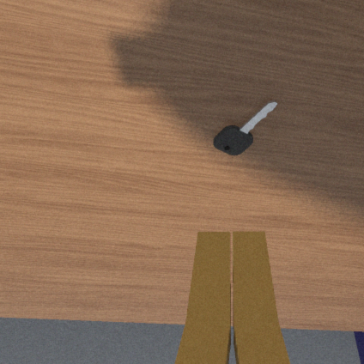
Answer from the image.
Input: Measure how far the key is from the gripper's fingertips. [cm] Digits only.
Output: 11.9
